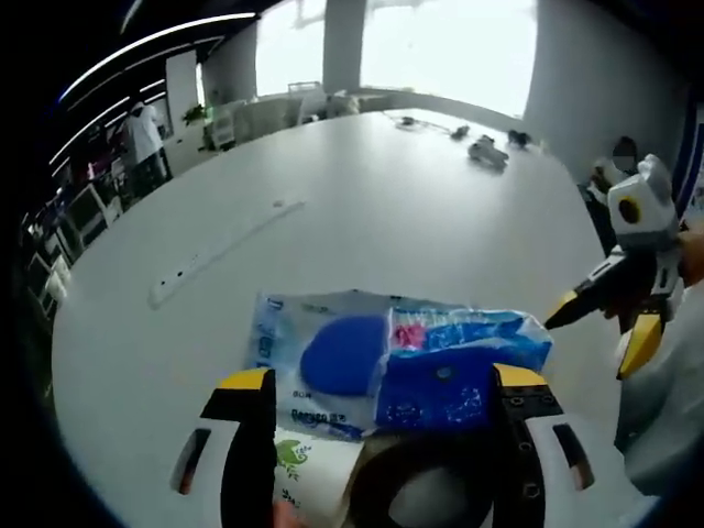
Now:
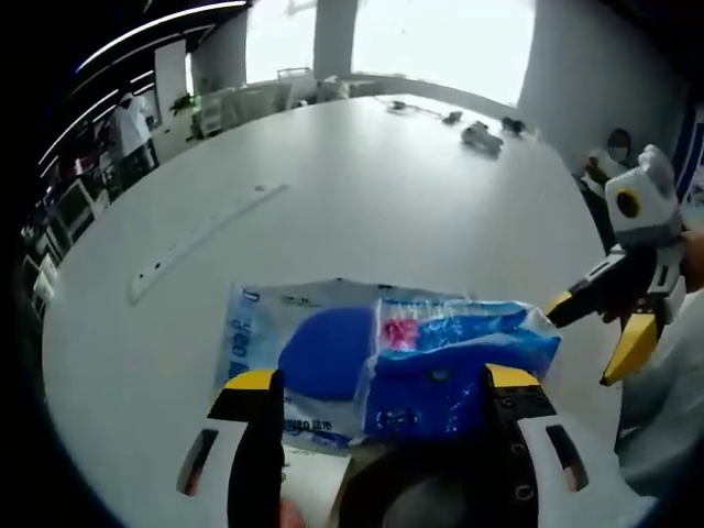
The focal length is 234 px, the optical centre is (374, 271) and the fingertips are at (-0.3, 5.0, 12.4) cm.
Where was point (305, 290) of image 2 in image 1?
[324, 300]
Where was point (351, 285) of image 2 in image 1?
[365, 295]
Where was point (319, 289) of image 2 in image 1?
[337, 299]
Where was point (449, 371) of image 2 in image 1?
[452, 369]
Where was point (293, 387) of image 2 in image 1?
[312, 385]
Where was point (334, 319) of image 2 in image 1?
[351, 326]
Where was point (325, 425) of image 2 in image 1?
[340, 417]
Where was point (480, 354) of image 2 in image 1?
[479, 355]
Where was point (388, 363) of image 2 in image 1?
[397, 360]
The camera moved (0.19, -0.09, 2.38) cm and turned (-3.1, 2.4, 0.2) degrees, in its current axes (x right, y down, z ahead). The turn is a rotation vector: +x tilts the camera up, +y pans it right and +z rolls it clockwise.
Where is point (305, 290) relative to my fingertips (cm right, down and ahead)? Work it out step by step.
In image 1: (324, 300)
Lens distortion: small
With the camera's turn undone = (324, 300) rotated by (3.1, -2.4, -0.2) degrees = (314, 288)
Disparity in x = 314 - 305 = 9 px, too small to triangulate
Depth by eye ≈ 19.1 cm
Right of the camera ≈ -5.9 cm
Down from the camera ≈ 1.7 cm
Offset = (right, down, depth) - fingertips = (-5.9, 1.7, 19.1) - (-0.3, 5.0, 12.4) = (-5.6, -3.3, 6.7) cm
Would closing now pinch that exact spot? no
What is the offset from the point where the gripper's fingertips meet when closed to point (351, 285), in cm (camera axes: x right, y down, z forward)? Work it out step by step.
In image 1: (365, 295)
Lens distortion: small
With the camera's turn undone = (365, 295) rotated by (3.1, -2.4, -0.2) degrees = (355, 282)
Disparity in x = 355 - 351 = 4 px, too small to triangulate
Depth by eye ≈ 19.9 cm
Right of the camera = (x - centre x) × depth / focal length = (351 - 374) × 19.9 / 234 = -2.0 cm
Down from the camera = (y - centre y) × depth / focal length = (285 - 271) × 19.9 / 234 = 1.2 cm
Offset = (right, down, depth) - fingertips = (-2.0, 1.2, 19.9) - (-0.3, 5.0, 12.4) = (-1.7, -3.8, 7.5) cm
Would closing now pinch that exact spot? no
